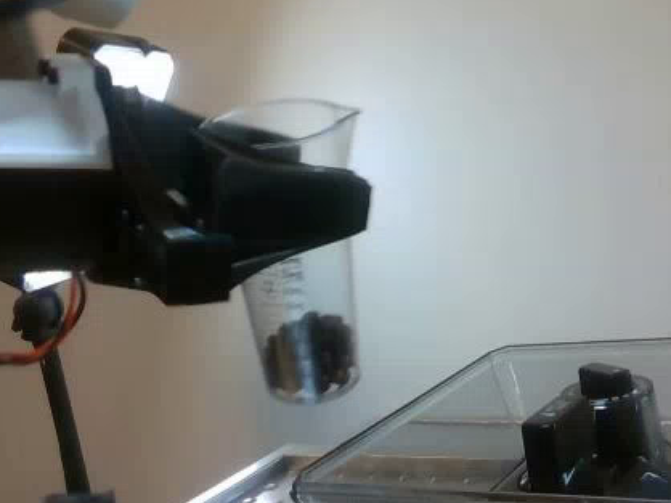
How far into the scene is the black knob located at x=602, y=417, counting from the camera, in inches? 13.3
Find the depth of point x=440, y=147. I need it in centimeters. 121.5
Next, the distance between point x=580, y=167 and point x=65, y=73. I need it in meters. 0.854
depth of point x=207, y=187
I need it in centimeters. 32.1
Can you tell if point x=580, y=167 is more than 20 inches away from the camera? yes
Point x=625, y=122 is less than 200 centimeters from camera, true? yes
